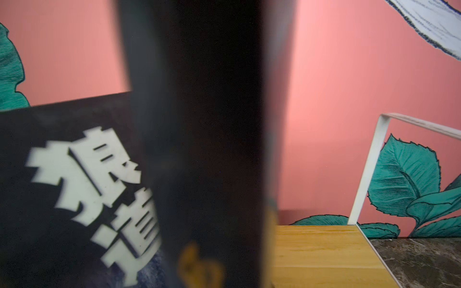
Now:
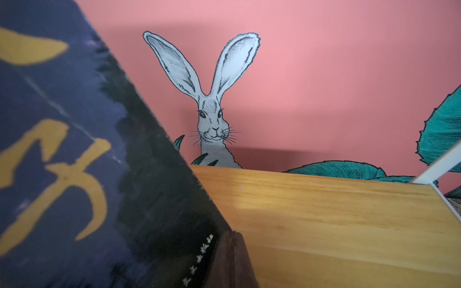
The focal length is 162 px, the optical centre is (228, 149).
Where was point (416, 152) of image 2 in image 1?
[371, 203]
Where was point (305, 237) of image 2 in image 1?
[294, 259]
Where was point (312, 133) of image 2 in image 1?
[296, 196]
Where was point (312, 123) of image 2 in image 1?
[295, 189]
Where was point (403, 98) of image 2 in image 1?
[346, 169]
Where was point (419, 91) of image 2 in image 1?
[353, 165]
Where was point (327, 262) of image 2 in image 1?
[306, 270]
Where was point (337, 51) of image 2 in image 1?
[299, 147]
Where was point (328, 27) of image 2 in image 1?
[290, 136]
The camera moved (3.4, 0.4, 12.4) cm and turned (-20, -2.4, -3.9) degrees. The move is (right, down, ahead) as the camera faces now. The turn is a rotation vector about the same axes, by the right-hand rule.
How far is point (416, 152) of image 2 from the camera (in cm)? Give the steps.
Match in image 1: (371, 203)
Lens distortion: small
Corrected for the turn = (371, 203) rotated by (20, 2.4, 3.9) degrees = (372, 155)
Disparity in x = 372 - 416 = -44 px
Pixels from centre = 372 - 228 = 144 px
Depth = (focal length * move right - pixels from centre * move ahead) / disparity = (162 * 3.4 - 144 * 12.4) / (-44) = (550.8 - 1785.6) / (-44) = -1234.8 / (-44) = 28.1 cm
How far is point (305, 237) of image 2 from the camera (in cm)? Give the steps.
Match in image 1: (294, 259)
Lens distortion: small, but non-square pixels can throw off triangulation
Estimated depth: about 10.5 cm
